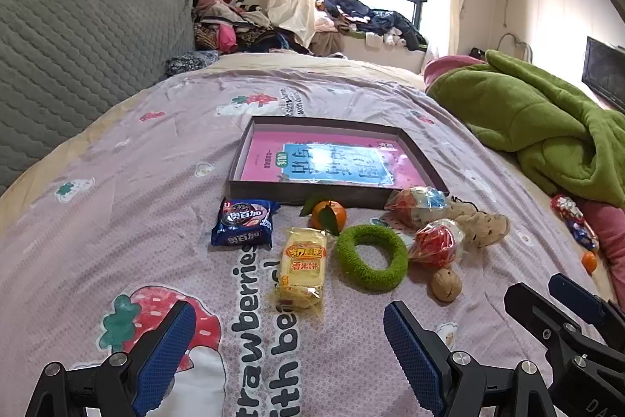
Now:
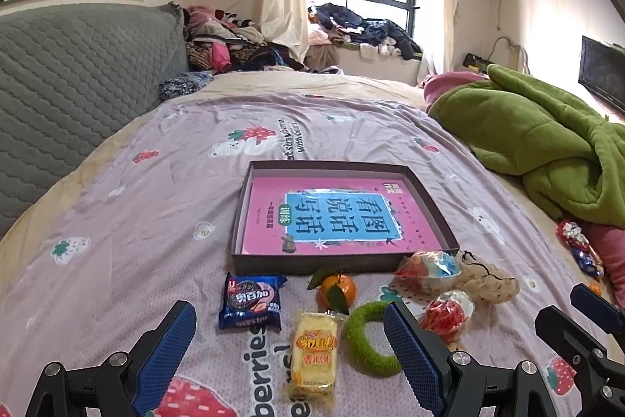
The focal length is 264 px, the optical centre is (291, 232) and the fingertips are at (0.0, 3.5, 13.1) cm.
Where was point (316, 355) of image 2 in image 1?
[304, 262]
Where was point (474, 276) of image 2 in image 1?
[464, 213]
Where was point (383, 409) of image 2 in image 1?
[375, 326]
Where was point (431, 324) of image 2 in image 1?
[420, 246]
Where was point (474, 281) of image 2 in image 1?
[463, 216]
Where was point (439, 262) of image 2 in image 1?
[428, 194]
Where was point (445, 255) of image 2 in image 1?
[434, 190]
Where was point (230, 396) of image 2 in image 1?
[215, 306]
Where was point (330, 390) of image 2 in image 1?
[318, 294]
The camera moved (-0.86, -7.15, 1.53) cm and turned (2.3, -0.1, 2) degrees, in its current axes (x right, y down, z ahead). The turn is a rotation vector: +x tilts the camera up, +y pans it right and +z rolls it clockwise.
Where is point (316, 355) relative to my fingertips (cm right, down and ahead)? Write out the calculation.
Same point in image 1: (304, 262)
Lens distortion: too large to triangulate
Depth by eye ≈ 20.9 cm
Right of the camera ≈ 2.1 cm
Down from the camera ≈ 10.6 cm
Offset = (right, down, depth) - fingertips = (2.1, 10.6, 20.9) - (0.0, 3.5, 13.1) = (2.1, 7.1, 7.8) cm
Is that point where the fingertips would close? no
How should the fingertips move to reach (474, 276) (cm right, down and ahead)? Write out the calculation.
Same point in image 1: (464, 213)
Lens distortion: too large to triangulate
Depth by eye ≈ 25.4 cm
Right of the camera ≈ 21.7 cm
Down from the camera ≈ 5.3 cm
Offset = (right, down, depth) - fingertips = (21.7, 5.3, 25.4) - (0.0, 3.5, 13.1) = (21.7, 1.8, 12.3) cm
Is that point where the fingertips would close? no
